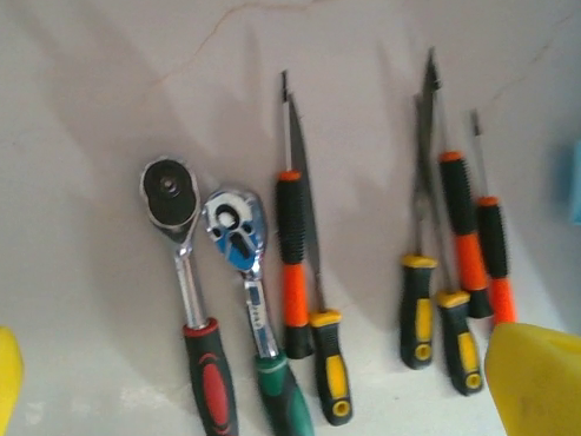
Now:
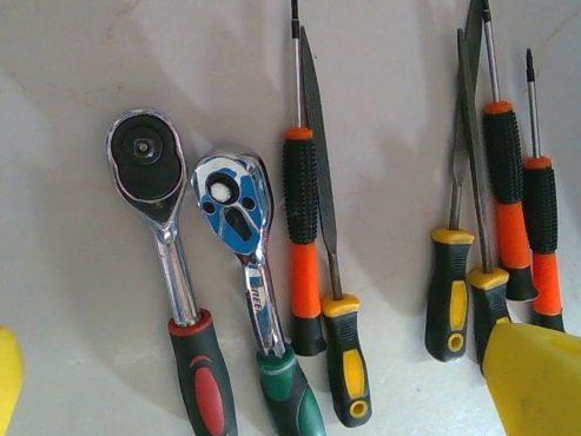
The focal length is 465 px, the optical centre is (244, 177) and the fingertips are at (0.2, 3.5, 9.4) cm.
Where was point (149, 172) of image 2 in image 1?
[171, 204]
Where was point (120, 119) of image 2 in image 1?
[150, 163]
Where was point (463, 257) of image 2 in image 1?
[428, 279]
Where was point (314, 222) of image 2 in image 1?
[301, 246]
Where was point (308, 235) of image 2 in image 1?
[296, 256]
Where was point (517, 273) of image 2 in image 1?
[476, 294]
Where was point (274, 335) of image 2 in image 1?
[268, 339]
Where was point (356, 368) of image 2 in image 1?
[338, 372]
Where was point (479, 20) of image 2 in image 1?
[430, 88]
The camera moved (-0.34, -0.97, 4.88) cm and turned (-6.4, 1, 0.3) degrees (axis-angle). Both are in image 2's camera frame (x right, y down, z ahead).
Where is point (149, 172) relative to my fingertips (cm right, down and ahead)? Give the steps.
Match in image 1: (171, 204)
Lens distortion: small
Without the rotation = (171, 204) rotated by (6.4, -1, -0.3) degrees = (163, 152)
Shift in y = 152 - 172 = -20 px
Pixels from centre = 152 - 177 = -25 px
Depth = (focal length × move down - pixels from centre × move ahead) / shift = (465 × (-0.97) - (-25) × 4.88) / (-20) = (-451.05 - (-122)) / (-20) = -329.05 / (-20) = 16.5 cm
Right of the camera = (x - centre x) × depth / focal length = (149 - 244) × 16.5 / 465 = -3.4 cm
Down from the camera = (y - centre y) × depth / focal length = (172 - 177) × 16.5 / 465 = -0.2 cm
Offset = (right, down, depth) - fingertips = (-3.4, -0.2, 16.5) - (0.2, 3.5, 9.4) = (-3.6, -3.7, 7.1) cm
Would closing now pinch that exact spot? no
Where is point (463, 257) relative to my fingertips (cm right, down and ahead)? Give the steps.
Match in image 1: (428, 279)
Lens distortion: small
Without the rotation = (428, 279) rotated by (6.4, -1, -0.3) degrees = (416, 224)
Shift in x = 416 - 463 = -47 px
Pixels from centre = 416 - 244 = 172 px
Depth = (focal length × move right - pixels from centre × move ahead) / shift = (465 × (-0.34) - 172 × 4.88) / (-47) = (-158.1 - 839.36) / (-47) = -997.46 / (-47) = 21.2 cm
Right of the camera = (x - centre x) × depth / focal length = (463 - 244) × 21.2 / 465 = 10.0 cm
Down from the camera = (y - centre y) × depth / focal length = (257 - 177) × 21.2 / 465 = 3.6 cm
Offset = (right, down, depth) - fingertips = (10.0, 3.6, 21.2) - (0.2, 3.5, 9.4) = (9.8, 0.1, 11.8) cm
Would closing now pinch that exact spot? no
